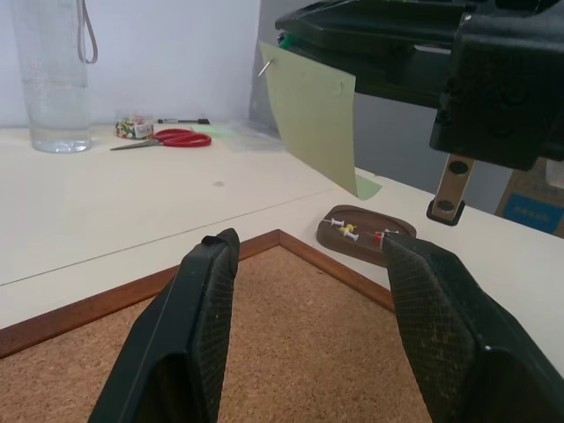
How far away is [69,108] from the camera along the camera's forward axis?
446 millimetres

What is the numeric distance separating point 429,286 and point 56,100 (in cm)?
50.8

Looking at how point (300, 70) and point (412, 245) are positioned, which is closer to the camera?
point (412, 245)

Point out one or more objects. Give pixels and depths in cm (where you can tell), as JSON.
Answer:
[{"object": "green note", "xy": [312, 115]}, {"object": "dark green pushpin", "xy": [282, 40], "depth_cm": 13.5}, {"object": "reddish-brown tray", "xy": [357, 251], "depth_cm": 30.0}]

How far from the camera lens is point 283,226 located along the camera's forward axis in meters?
0.350

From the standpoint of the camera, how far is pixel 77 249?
0.260 m

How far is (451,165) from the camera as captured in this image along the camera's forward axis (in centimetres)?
11.7

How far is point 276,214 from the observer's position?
14.73 inches

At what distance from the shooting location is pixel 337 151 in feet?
0.406

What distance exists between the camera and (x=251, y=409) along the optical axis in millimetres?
150

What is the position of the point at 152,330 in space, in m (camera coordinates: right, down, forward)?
(-0.024, 0.021, 0.063)

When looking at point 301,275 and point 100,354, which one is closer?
point 100,354

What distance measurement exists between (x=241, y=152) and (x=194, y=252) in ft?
1.694

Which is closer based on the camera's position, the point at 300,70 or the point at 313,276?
the point at 300,70

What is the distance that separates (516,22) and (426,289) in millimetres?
60

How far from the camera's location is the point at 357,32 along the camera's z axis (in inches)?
4.15

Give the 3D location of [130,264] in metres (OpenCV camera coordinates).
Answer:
(-0.112, 0.038, 0.254)
